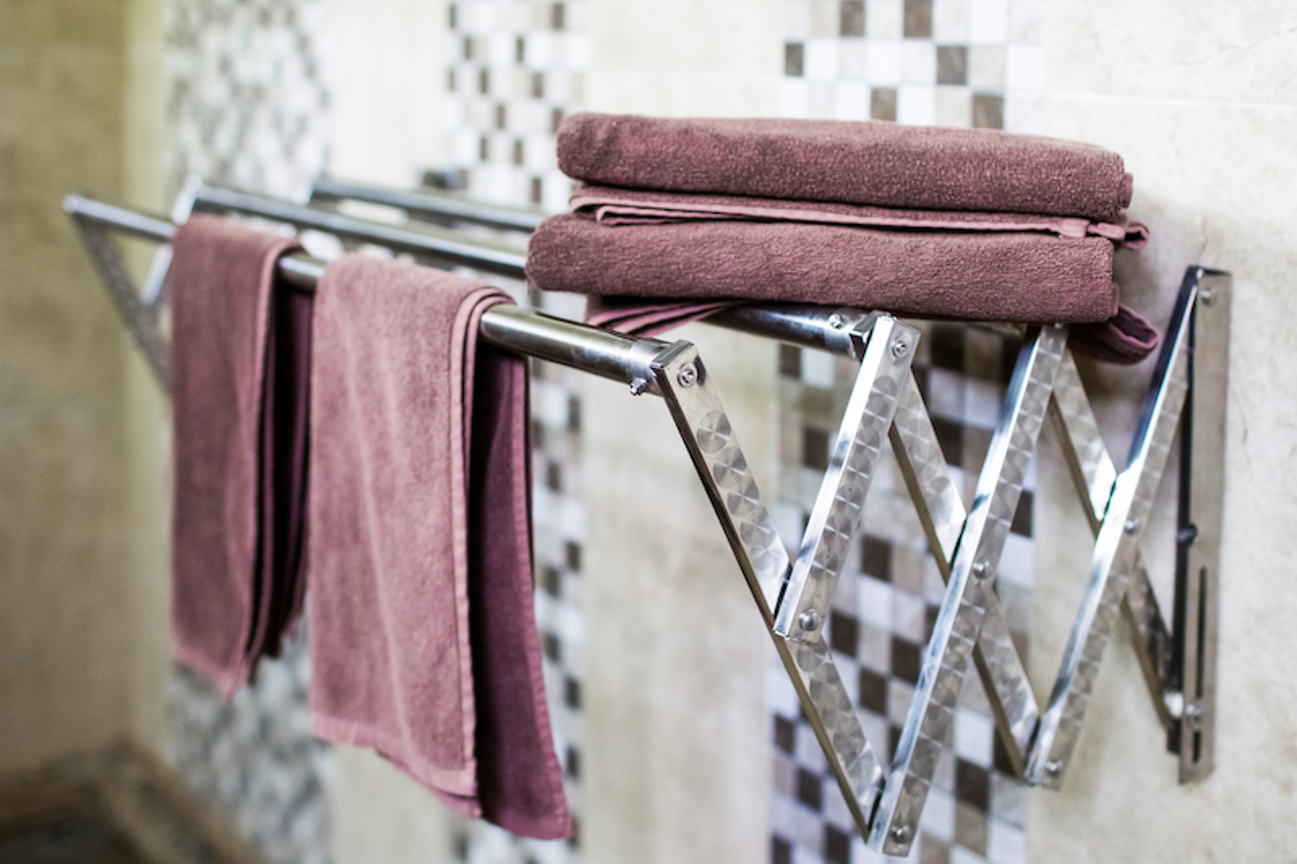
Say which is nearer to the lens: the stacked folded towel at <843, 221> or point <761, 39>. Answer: stacked folded towel at <843, 221>
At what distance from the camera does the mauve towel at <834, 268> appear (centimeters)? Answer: 96.1
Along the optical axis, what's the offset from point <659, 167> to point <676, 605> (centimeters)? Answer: 46.9
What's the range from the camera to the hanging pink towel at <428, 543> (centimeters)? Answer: 113.2
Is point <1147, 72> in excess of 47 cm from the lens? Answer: yes
